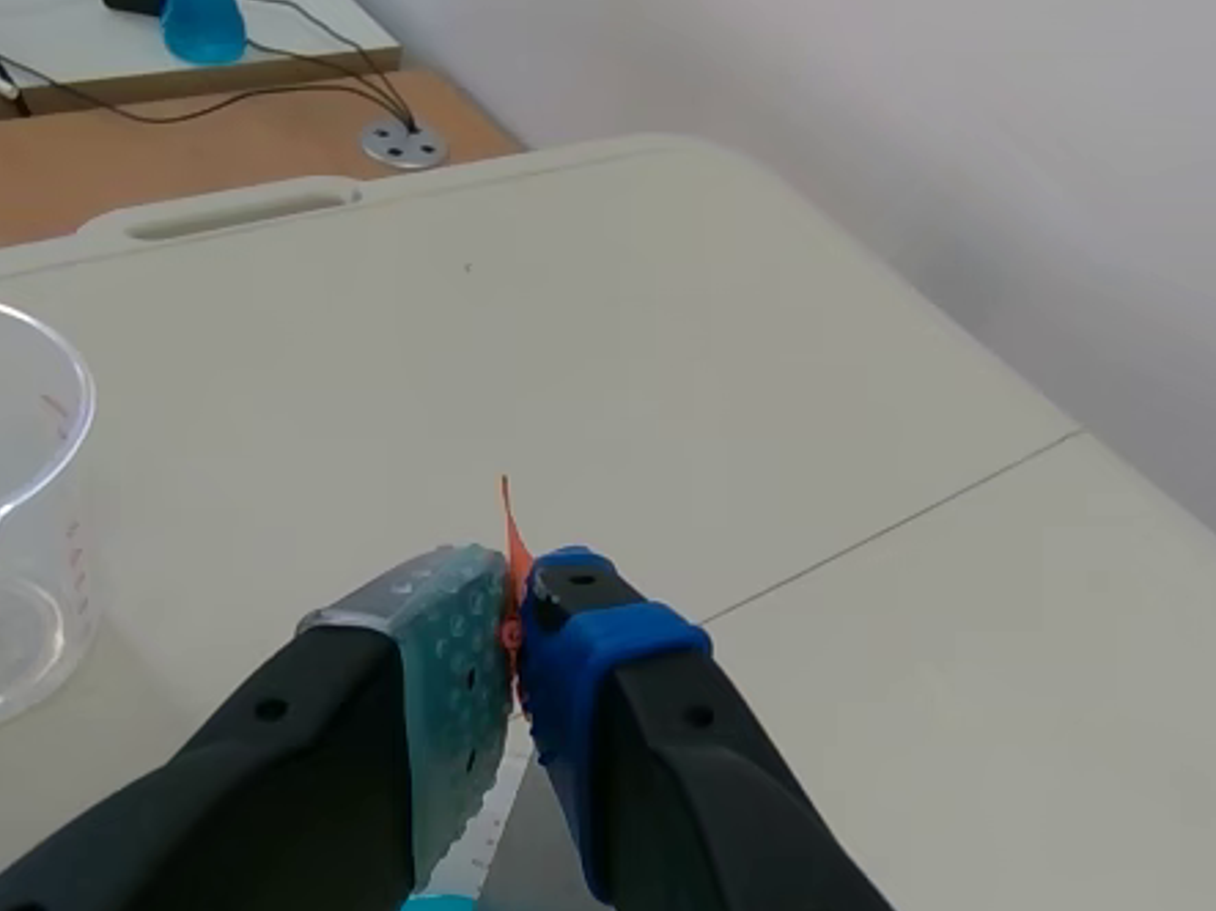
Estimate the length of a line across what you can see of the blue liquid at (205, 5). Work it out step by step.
Physical span ~ 5.8 cm
Endpoints: (166, 5), (237, 5)
Apparent span = 237 - 166 = 71 px
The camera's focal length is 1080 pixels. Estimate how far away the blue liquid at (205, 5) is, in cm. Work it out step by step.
Depth = focal length * physical span / apparent span = 1080 * 5.8 / 71 = 88.2 cm
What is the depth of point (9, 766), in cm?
28.3
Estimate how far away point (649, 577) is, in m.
0.373
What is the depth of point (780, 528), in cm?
40.3
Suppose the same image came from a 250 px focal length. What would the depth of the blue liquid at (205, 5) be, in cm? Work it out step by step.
Depth = focal length * physical span / apparent span = 250 * 5.8 / 71 = 20.4 cm
